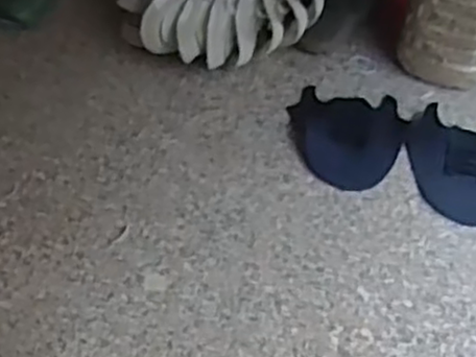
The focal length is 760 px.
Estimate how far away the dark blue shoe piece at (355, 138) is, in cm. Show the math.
Edges: (289, 125), (408, 125)
Actual span ≈ 19.8 cm
Apparent span = 408 - 289 = 119 px
Distance from the camera = focal length * actual span / apparent span = 760 * 19.8 / 119 = 126.5 cm
